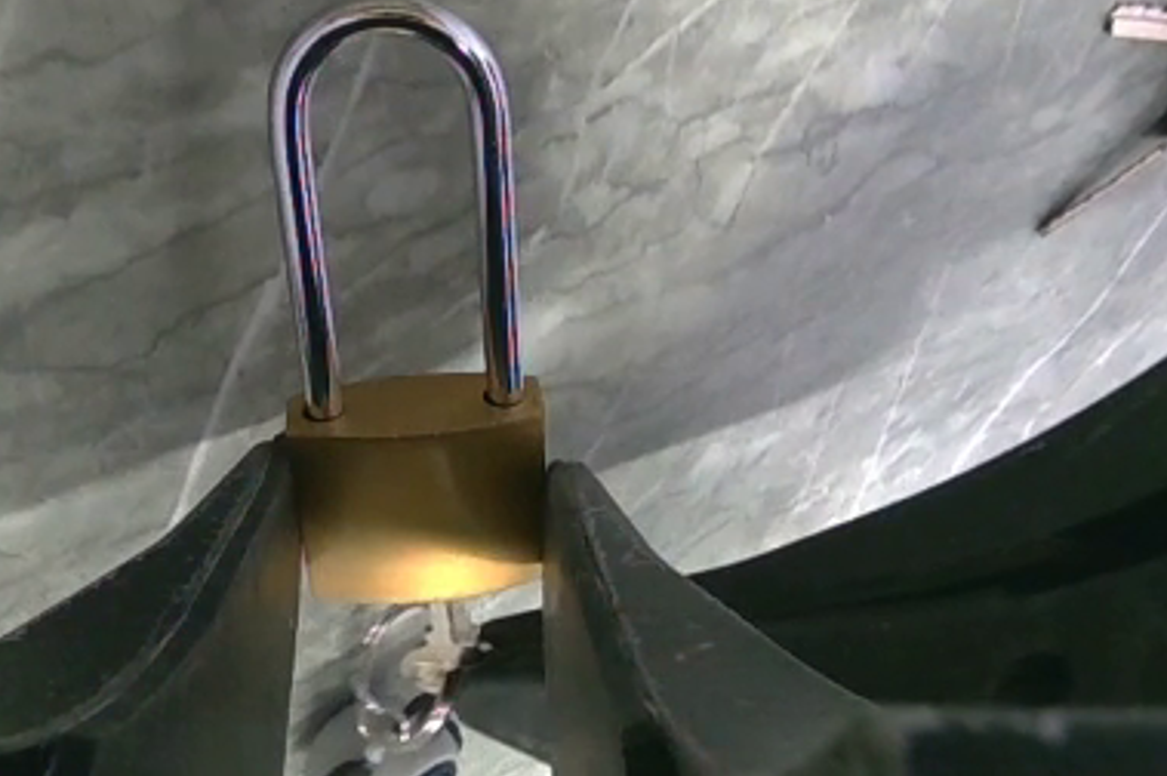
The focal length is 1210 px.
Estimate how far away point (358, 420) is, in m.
0.138
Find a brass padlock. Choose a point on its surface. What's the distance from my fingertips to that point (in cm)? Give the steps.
Where the fingertips would meet: pixel (431, 477), depth ~ 14.9 cm
Brass padlock: pixel (417, 472), depth ~ 13.8 cm
Forward = object depth - fingertip depth = 13.8 - 14.9 = -1.1 cm
Right of the fingertips ~ -0.1 cm
Down from the fingertips ~ -0.2 cm
Distance = sqrt(forward**2 + right**2 + down**2) = sqrt((-1.1)**2 + (-0.1)**2 + (-0.2)**2) = 1.1 cm
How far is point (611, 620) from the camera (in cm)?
9.2
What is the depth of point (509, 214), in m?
0.125
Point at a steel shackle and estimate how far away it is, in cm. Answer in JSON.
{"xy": [383, 16], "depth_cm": 11.7}
